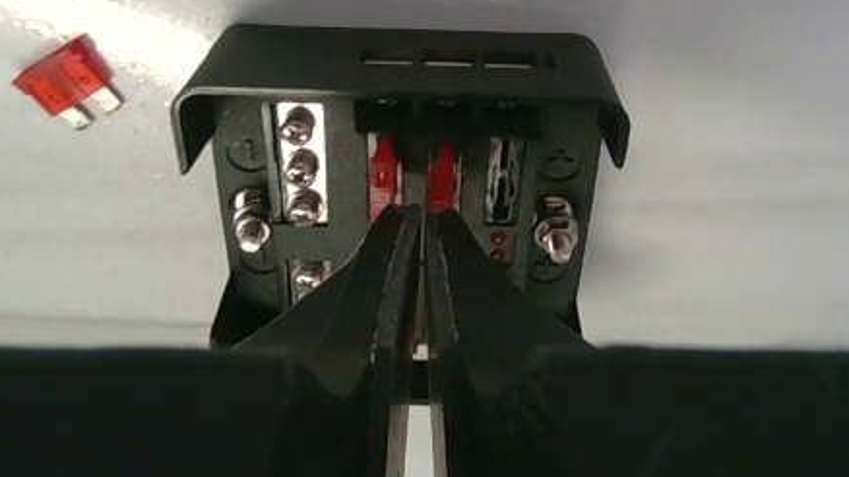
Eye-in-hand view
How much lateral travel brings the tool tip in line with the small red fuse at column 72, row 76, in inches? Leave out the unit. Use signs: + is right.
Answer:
-3.1
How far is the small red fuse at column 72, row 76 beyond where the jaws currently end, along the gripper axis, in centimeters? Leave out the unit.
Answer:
4.2
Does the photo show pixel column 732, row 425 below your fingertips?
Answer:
yes
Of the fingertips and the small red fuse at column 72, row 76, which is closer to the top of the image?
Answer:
the small red fuse at column 72, row 76
